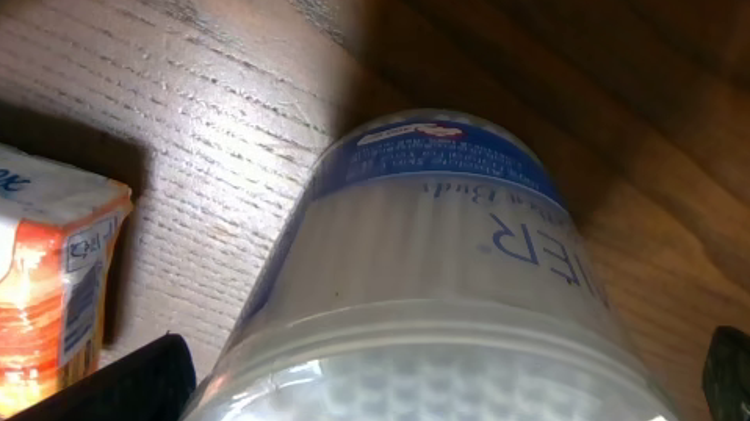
How far left/right must the TCP travel to sit in line with the package at pixel x=33, y=213? Tell me briefly.
It's 9.3 cm to the left.
How far does the camera sit from the package at pixel x=33, y=213? Tell me briefly.
Roughly 11.5 cm from the viewpoint.
quick one: wrist camera frame, up or down for the fingers to point at the package at pixel x=33, y=213
Tell me briefly.
Up, toward the package at pixel x=33, y=213.
